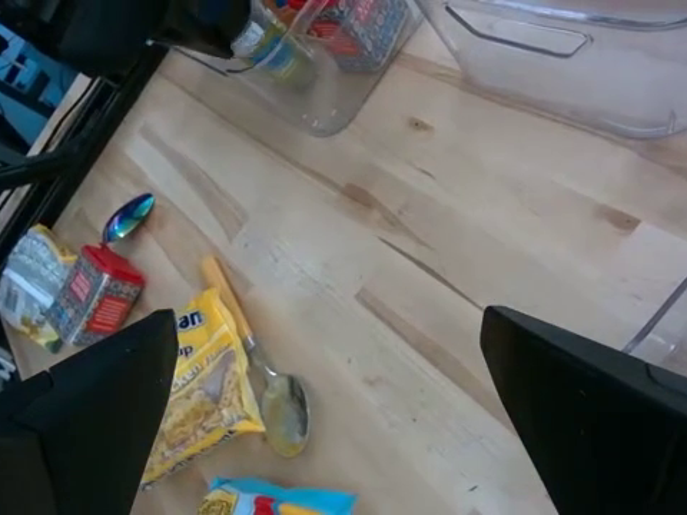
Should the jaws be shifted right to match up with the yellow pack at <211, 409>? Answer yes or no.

no

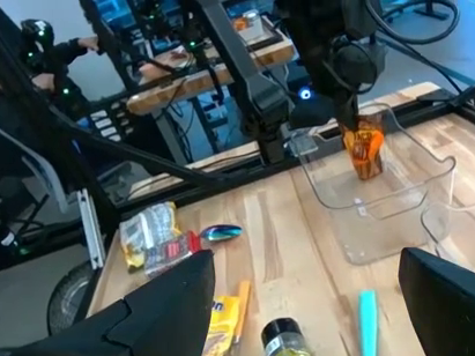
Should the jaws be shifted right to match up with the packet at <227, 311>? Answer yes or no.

no

